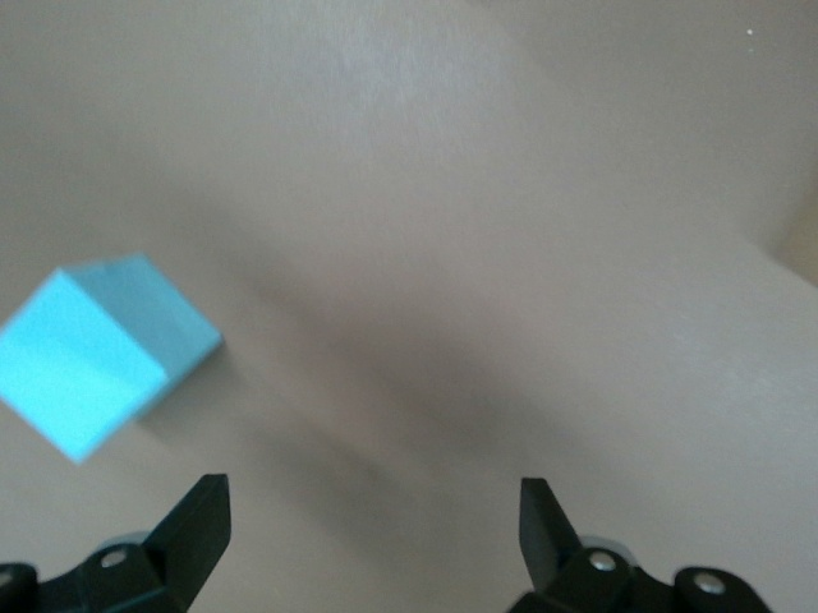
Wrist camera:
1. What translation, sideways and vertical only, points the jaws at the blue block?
left 11.2 cm, up 4.4 cm
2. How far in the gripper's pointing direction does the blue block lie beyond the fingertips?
4.0 cm
